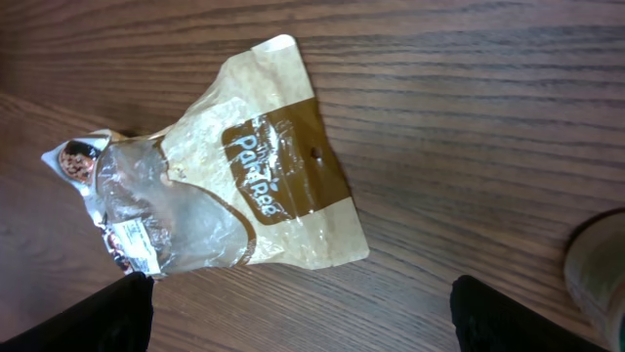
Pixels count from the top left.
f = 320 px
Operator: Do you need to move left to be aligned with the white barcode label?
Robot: yes
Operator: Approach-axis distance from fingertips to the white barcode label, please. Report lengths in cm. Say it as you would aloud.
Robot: fourteen centimetres
